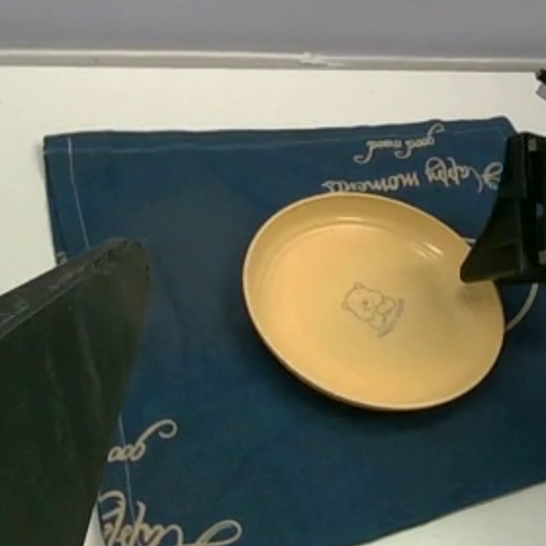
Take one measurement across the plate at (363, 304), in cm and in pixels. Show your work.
Actual size ≈ 19.9 cm
Edges: (252, 241), (494, 362)
Size in pixels = sqrt((494 - 252)^2 + (362 - 241)^2) = 271 px
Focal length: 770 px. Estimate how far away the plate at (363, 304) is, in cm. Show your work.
Depth = focal length * actual size / size in pixels = 770 * 19.9 / 271 = 56.5 cm
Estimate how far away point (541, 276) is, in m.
0.554
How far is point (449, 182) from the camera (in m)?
0.721
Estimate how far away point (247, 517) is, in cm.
44.5
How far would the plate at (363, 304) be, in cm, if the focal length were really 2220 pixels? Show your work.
Depth = focal length * actual size / size in pixels = 2220 * 19.9 / 271 = 163.0 cm
